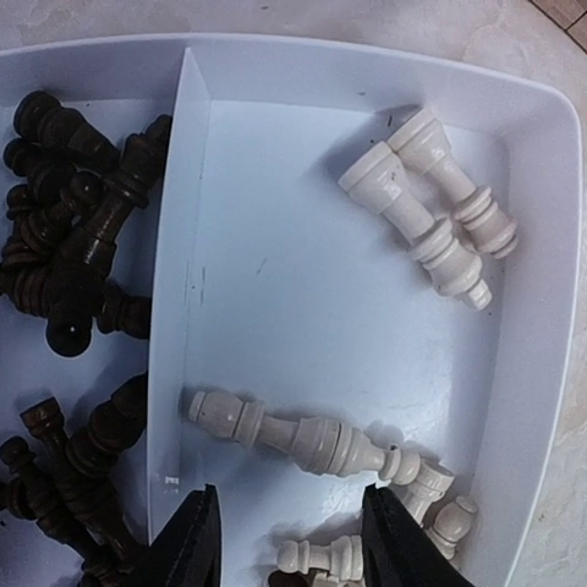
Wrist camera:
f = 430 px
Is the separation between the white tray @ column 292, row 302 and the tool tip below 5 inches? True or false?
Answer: true
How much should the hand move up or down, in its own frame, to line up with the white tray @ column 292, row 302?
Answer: 1.1 inches up
